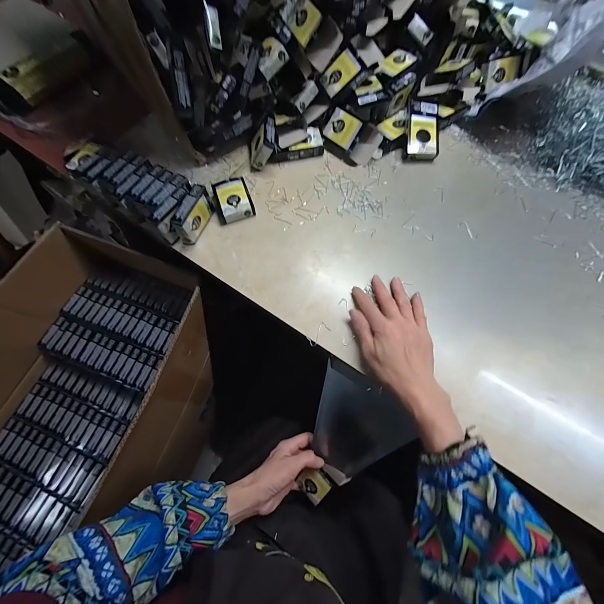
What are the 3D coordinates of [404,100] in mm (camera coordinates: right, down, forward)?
(192, -377, 506)

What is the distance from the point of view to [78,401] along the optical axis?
57.6cm

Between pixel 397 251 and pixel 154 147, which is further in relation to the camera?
pixel 154 147

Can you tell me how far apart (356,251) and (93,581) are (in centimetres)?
47.8

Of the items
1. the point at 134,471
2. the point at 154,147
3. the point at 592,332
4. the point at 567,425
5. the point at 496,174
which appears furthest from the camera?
the point at 154,147

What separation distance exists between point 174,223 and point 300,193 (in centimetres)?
21.0

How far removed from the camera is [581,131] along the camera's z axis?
1.338ft

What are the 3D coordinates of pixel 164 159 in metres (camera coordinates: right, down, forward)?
(-0.260, -0.271, 0.514)

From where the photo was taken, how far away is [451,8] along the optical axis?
46.4 cm

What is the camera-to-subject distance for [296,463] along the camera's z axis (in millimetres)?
374

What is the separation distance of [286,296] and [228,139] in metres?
0.309

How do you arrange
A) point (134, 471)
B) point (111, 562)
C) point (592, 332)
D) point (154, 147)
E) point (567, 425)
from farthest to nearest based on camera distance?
point (154, 147) > point (134, 471) > point (592, 332) > point (567, 425) > point (111, 562)

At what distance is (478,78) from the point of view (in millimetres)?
508

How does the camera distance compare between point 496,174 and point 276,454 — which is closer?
point 276,454

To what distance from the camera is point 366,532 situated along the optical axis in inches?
16.68

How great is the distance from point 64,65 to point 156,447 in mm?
820

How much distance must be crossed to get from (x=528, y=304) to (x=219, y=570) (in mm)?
460

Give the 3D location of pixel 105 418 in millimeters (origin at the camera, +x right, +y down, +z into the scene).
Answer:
(-407, 241, 561)

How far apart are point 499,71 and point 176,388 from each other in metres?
0.811

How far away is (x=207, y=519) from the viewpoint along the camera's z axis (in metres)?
0.315

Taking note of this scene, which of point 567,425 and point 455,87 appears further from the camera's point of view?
point 455,87

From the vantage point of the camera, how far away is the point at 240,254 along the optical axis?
16.68 inches

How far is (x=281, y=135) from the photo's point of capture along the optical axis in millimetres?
484
